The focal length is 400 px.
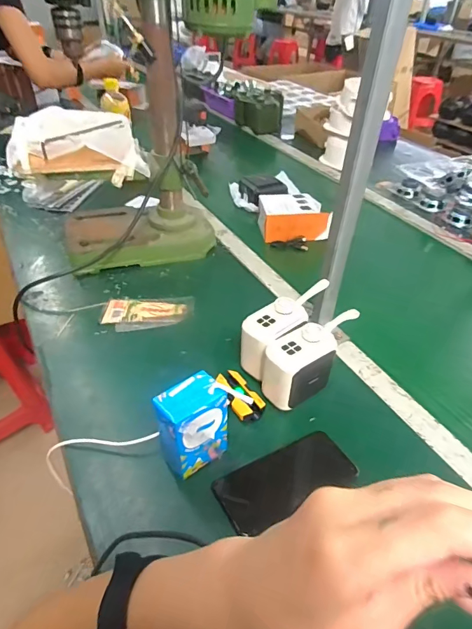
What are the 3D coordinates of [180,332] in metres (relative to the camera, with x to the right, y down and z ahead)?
(-0.085, 0.033, 0.635)

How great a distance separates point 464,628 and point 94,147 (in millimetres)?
748

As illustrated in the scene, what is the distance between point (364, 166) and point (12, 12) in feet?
4.240

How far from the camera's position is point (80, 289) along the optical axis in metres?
0.731

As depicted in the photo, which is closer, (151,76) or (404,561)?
(404,561)

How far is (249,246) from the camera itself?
902mm

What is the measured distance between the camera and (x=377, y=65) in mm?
443

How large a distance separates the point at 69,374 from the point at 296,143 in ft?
4.204

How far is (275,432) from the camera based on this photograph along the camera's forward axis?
511 mm

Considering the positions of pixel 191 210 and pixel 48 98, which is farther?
pixel 48 98

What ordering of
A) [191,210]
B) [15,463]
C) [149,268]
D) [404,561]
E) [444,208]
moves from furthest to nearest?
[15,463], [444,208], [191,210], [149,268], [404,561]

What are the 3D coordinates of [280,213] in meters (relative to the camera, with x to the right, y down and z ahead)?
(0.094, -0.204, 0.871)

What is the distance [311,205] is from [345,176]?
403 millimetres

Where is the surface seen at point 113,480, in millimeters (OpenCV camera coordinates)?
(-136, 186, 430)

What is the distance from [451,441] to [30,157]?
0.728m

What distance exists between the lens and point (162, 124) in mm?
757

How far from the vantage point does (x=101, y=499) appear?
413mm

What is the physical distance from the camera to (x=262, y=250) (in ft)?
2.944

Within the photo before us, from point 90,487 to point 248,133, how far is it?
150.8 cm

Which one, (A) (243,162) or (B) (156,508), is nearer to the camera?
(B) (156,508)

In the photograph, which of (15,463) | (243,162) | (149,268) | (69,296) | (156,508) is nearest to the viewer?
(156,508)

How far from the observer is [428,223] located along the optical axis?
967 mm

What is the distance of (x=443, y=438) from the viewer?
47.7 cm
